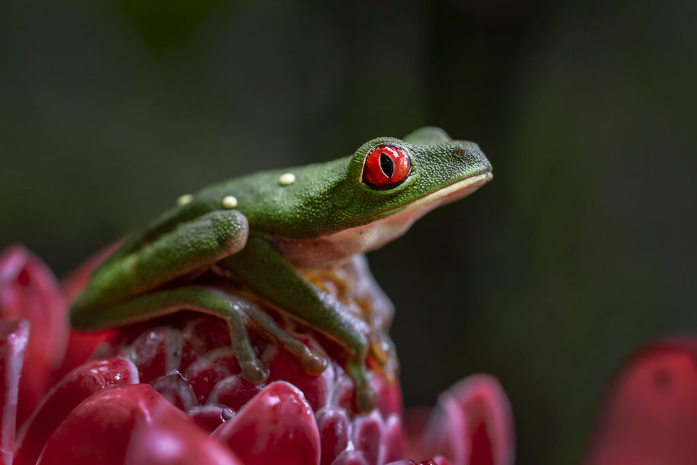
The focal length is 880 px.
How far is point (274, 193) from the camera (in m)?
0.10
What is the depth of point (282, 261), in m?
0.10
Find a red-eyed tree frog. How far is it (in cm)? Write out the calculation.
Position in the image: (283, 246)
Opposite edges: (74, 326), (489, 166)
Size in the image = √((489 - 74)² + (326 - 166)²) = 445 px
Physical size ≈ 5.2 cm
Depth = focal length · physical size / size in the image = 880 · 5.2 / 445 = 10.3 cm
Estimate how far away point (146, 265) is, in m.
0.11
